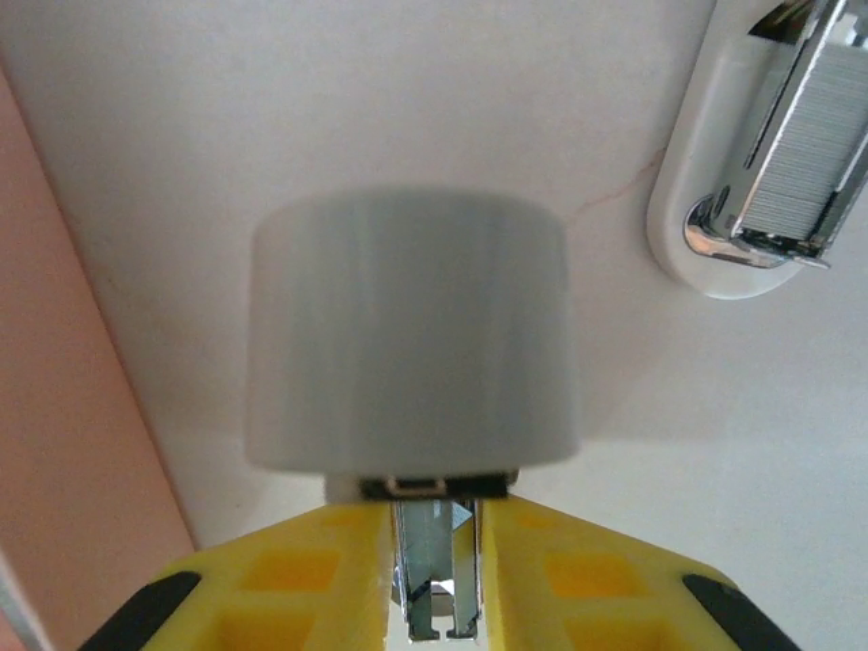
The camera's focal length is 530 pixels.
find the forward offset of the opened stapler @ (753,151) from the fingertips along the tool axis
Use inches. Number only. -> 0.4
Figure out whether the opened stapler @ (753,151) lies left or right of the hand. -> right
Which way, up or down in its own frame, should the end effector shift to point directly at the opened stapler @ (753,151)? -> up
